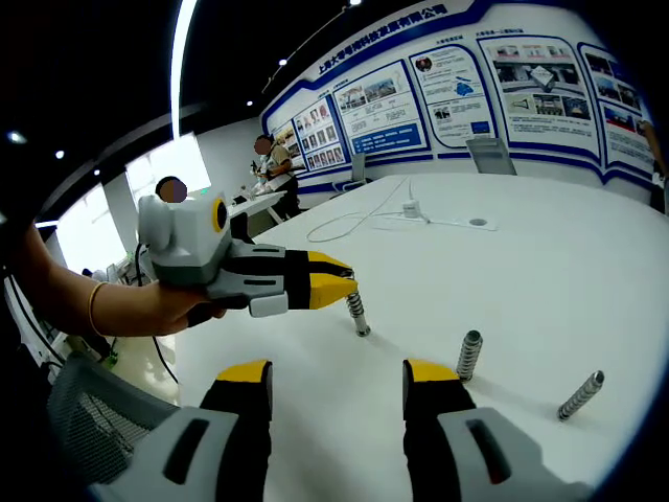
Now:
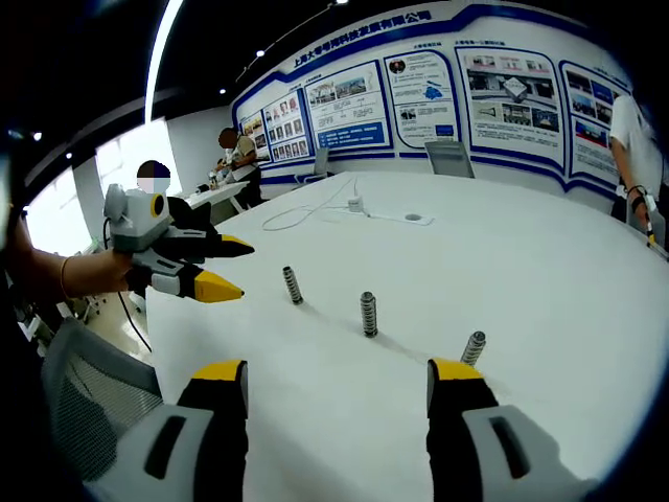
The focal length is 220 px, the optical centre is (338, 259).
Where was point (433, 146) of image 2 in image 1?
[473, 145]
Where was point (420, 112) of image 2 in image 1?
[454, 110]
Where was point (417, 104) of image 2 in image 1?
[449, 101]
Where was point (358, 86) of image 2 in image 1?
[387, 87]
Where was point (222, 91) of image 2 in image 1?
[249, 103]
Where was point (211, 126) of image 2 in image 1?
[242, 138]
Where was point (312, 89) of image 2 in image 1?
[340, 94]
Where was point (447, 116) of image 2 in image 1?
[481, 112]
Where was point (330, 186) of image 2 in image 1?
[379, 191]
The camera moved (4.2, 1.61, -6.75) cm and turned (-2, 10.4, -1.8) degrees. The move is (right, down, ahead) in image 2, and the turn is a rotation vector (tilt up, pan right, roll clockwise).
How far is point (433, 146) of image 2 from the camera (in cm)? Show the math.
Match in image 1: (473, 145)
Lens distortion: too large to triangulate
Estimated depth ≈ 121.9 cm
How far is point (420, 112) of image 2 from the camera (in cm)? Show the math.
Match in image 1: (454, 110)
Lens distortion: too large to triangulate
Estimated depth ≈ 168.7 cm
